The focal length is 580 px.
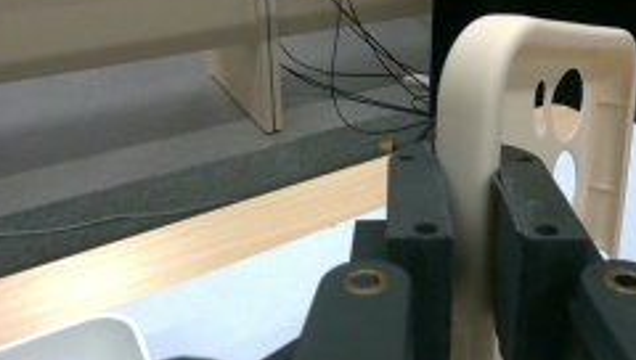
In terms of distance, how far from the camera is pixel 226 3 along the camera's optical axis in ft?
5.482

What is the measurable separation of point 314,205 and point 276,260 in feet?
0.337

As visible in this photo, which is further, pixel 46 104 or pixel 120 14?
pixel 46 104

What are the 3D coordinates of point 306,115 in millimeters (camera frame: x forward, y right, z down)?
(2051, -35, -230)

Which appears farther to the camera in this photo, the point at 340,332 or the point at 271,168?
the point at 271,168

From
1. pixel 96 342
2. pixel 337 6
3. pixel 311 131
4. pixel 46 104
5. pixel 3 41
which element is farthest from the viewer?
pixel 46 104

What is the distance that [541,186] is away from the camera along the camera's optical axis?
8.9cm

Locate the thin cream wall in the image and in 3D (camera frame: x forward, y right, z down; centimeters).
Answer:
[475, 231], at (9.9, 2.8, 0.9)

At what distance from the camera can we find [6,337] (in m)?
0.439

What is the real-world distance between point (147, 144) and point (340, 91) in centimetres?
70.3

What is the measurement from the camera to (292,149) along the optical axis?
73.88 inches

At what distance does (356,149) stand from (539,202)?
178.7 cm

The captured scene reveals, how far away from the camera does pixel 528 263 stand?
0.244 ft

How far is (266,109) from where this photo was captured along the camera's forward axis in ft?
6.272

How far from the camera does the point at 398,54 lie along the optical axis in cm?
224.5

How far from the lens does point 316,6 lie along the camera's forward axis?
1774 millimetres

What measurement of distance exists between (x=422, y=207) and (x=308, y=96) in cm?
210.5

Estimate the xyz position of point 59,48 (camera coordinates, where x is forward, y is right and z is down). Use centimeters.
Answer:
(156.3, -64.5, -33.6)
